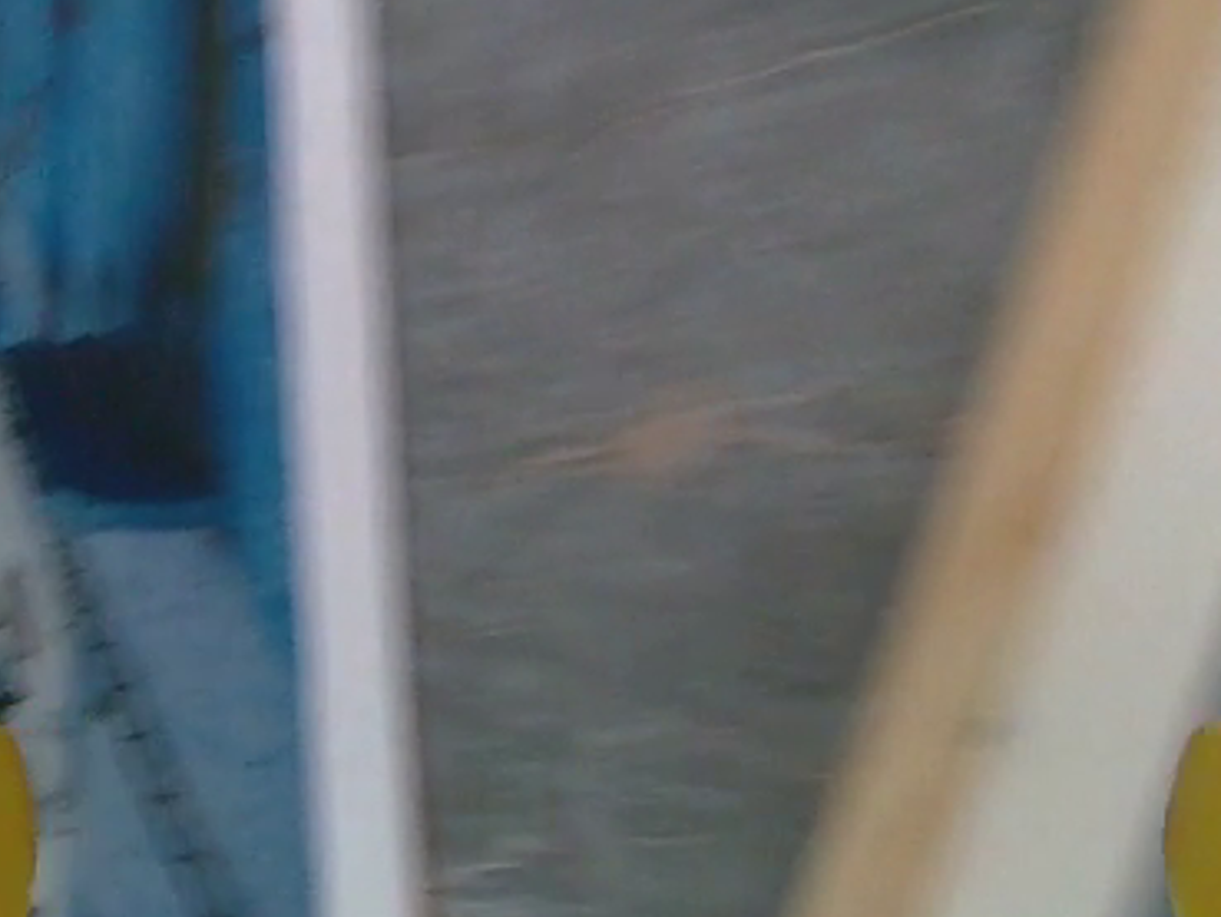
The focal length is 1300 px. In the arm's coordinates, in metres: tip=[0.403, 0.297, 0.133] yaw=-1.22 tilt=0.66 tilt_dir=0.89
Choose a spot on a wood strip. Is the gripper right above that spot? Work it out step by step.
Wood strip: at (924, 743)
Where the gripper would land: (871, 597)
Gap right in the image ≈ 0.009 m
Gap up in the image ≈ -0.018 m
Image right, in the arm's axes = (cos(yaw), sin(yaw)) = (cos(-1.22), sin(-1.22)) = (0.344, -0.939)
Image up, in the arm's axes = (-sin(yaw), cos(yaw)) = (0.939, 0.344)
Move = gap right × image right + gap up × image up = 0.009 × (0.344, -0.939) + (-0.018) × (0.939, 0.344) = (-0.014, -0.015) m
New position = tip + move = (0.403, 0.297) + (-0.014, -0.015) = (0.389, 0.282) m
Length of the move = √((-0.014)² + (-0.015)²) = 0.021 m
Lined up (within 0.02 m)? 0.021 ≥ 0.02, so no
